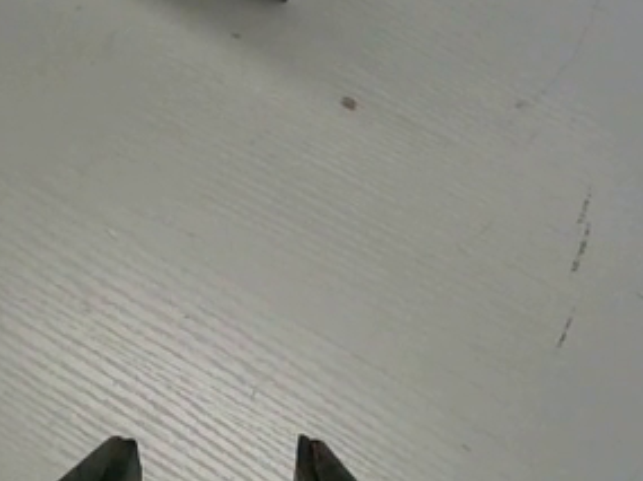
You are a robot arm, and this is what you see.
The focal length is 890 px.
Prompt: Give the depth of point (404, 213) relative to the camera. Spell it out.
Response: Thirty-six centimetres

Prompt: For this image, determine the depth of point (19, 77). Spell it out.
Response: Thirty-six centimetres

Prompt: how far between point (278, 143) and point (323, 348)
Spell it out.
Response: Nine centimetres

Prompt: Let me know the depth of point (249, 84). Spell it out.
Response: Thirty-eight centimetres

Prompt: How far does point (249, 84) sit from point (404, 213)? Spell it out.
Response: Eight centimetres

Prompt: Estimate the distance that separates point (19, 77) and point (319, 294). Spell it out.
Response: Fifteen centimetres

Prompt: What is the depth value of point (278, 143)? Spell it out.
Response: Thirty-seven centimetres

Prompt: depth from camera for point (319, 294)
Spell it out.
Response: Thirty-four centimetres

